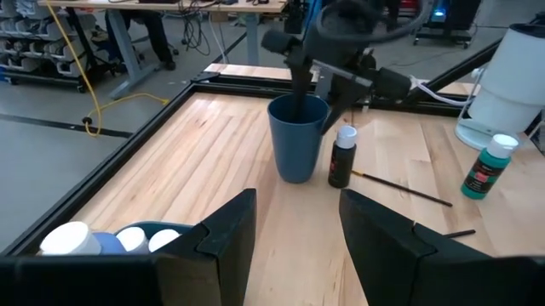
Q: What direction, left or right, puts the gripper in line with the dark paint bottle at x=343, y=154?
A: right
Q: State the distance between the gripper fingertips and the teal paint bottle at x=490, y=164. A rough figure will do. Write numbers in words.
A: three hundred eighty-five millimetres
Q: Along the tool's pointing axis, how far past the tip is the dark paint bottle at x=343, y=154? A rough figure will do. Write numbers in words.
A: two hundred sixty-nine millimetres
